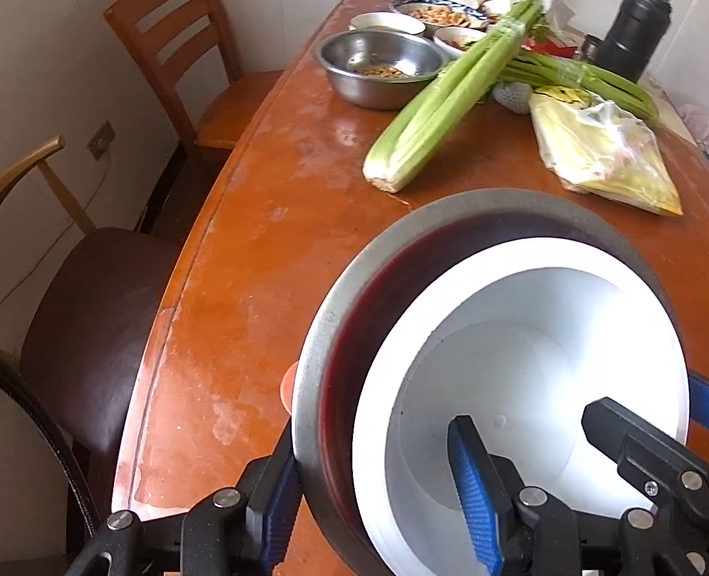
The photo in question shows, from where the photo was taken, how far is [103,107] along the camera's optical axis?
818 mm

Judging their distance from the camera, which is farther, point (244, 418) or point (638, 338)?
point (244, 418)

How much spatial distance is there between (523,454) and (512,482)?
1.98 inches

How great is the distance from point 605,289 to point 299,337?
9.19 inches

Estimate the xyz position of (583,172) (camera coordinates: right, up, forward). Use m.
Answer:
(0.246, 0.135, 0.339)

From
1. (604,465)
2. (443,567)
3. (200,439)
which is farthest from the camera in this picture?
(200,439)

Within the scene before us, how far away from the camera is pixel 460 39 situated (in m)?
0.47

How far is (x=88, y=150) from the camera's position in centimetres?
81.3

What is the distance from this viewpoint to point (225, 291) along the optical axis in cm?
30.9

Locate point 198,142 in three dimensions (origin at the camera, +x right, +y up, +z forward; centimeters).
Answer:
(-42.4, 40.2, 89.4)

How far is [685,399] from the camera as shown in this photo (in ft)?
0.26

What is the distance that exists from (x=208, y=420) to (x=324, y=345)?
0.21m

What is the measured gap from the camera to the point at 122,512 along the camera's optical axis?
65mm

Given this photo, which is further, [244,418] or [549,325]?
[244,418]

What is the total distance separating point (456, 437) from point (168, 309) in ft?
0.92

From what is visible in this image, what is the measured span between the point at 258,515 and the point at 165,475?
227mm

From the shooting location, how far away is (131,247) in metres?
0.70

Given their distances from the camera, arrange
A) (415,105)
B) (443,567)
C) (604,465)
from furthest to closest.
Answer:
(415,105) → (604,465) → (443,567)

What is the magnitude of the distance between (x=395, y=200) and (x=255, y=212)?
0.14m

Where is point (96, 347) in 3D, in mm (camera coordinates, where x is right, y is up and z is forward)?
(-505, -98, 591)

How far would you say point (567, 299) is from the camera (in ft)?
0.34

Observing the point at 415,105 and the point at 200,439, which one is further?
the point at 415,105

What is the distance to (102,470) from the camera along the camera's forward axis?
81.0 centimetres
